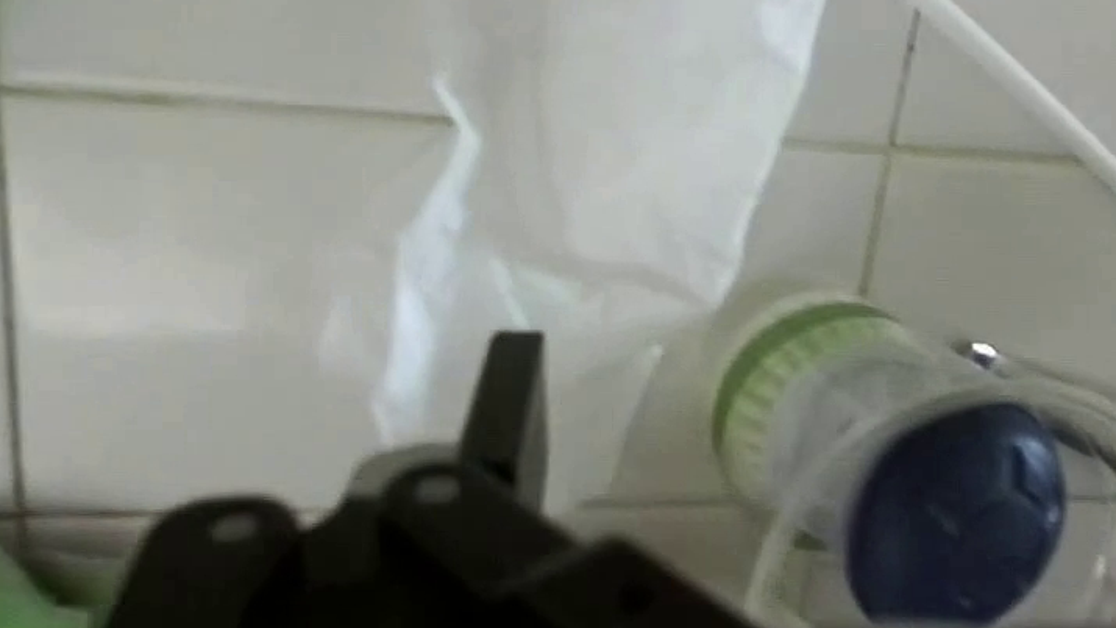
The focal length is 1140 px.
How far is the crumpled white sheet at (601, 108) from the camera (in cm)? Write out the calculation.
True span ~ 8.4 cm
Endpoints: (431, 53), (772, 165)
Span in the image = sqrt((772 - 431)**2 + (165 - 53)**2) = 359 px
Distance from the camera = focal length * true span / span in the image = 1140 * 8.4 / 359 = 26.7 cm
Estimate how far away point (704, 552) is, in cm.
34.8
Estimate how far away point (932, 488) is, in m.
0.239
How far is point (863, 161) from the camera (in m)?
0.316
